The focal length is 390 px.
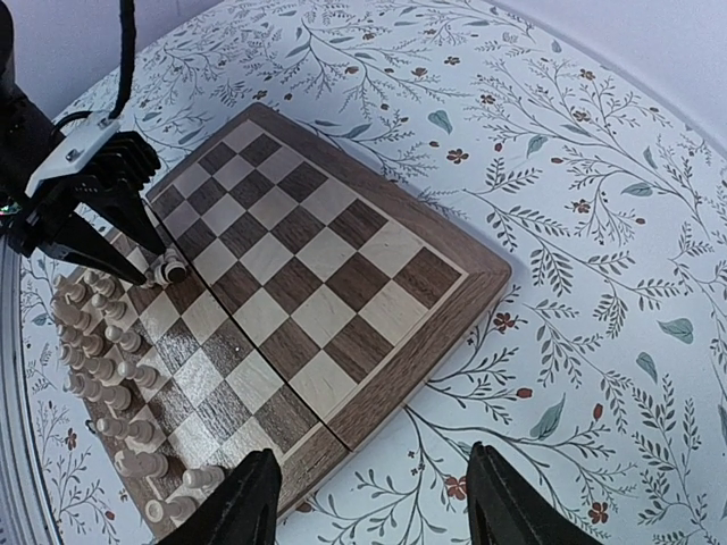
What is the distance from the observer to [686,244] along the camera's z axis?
22.8 cm

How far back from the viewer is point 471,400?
0.22 meters

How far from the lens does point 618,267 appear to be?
0.23 metres

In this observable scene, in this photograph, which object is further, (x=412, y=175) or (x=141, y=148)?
(x=412, y=175)

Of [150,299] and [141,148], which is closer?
[141,148]

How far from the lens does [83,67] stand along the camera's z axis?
0.55 m

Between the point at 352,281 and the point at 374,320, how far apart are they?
0.03 meters

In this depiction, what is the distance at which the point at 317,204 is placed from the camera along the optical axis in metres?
0.27

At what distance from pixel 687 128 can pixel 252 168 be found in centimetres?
41.7

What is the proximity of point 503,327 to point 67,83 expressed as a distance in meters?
0.85

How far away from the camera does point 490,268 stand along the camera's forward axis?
22.6 cm

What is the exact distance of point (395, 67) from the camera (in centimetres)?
37.0

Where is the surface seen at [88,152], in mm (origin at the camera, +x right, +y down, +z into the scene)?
(-132, -55, 146)

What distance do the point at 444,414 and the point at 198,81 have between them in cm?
48.7

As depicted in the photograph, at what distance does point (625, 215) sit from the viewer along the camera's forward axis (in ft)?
0.82

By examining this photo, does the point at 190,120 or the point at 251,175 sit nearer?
the point at 251,175

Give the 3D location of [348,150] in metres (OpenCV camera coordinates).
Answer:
(-0.015, -0.103, 0.324)
